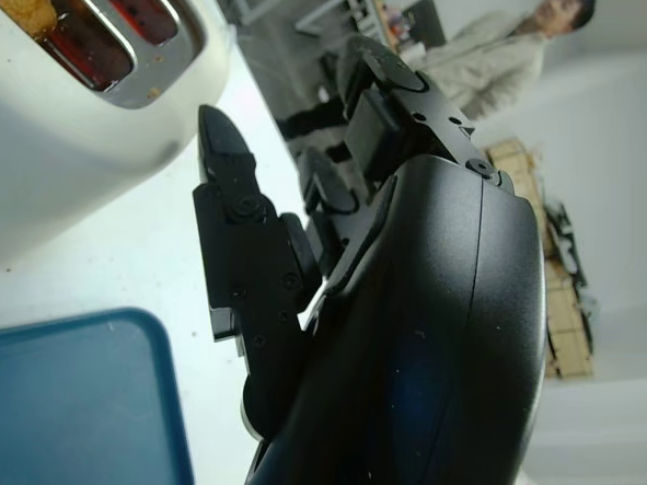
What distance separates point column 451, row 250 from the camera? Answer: About 6.4 cm.
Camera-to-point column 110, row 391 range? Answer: 21.6 cm from the camera.
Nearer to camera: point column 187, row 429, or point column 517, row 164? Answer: point column 187, row 429
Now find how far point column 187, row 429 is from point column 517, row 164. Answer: I'd say 355.8 cm.
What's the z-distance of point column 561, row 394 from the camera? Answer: It's about 311.3 cm away.
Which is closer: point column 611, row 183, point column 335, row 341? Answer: Closer: point column 335, row 341
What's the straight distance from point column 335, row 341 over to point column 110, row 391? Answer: Around 22.7 cm.
